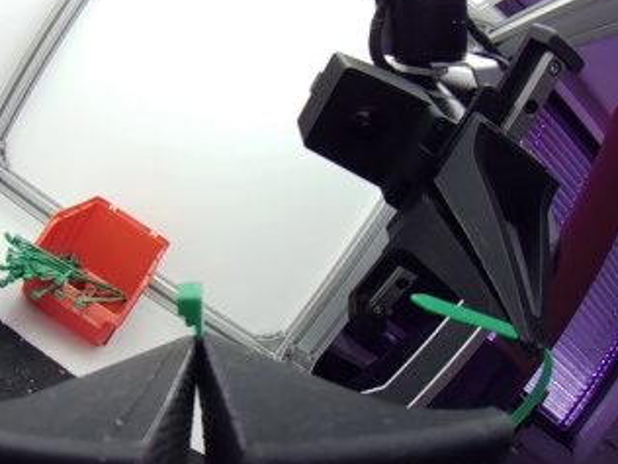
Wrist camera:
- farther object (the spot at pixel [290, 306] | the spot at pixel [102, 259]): the spot at pixel [290, 306]
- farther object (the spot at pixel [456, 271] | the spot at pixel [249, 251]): the spot at pixel [249, 251]
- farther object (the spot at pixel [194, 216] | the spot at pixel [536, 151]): the spot at pixel [536, 151]
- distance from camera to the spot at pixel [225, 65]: 75 cm
